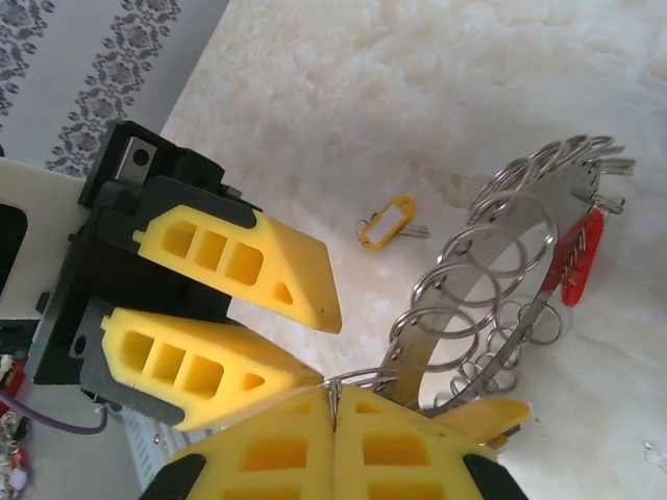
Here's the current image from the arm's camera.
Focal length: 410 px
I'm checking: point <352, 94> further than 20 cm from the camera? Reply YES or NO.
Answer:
YES
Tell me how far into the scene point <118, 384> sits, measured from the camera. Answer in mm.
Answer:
120 mm
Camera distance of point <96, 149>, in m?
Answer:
0.646 m
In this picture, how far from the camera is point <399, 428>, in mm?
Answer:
71 mm
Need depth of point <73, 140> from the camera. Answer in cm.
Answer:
62.1 cm
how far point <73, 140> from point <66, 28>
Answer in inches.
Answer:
6.0 in
